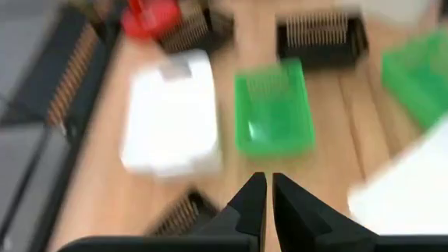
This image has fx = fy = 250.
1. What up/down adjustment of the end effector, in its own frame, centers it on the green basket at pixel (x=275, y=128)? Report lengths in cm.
Go 7.1 cm down.
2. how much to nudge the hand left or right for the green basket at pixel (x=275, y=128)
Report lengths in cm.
Probably 4.2 cm to the right.
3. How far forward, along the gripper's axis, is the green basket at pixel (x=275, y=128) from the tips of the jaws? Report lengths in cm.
32.8 cm along the approach axis.
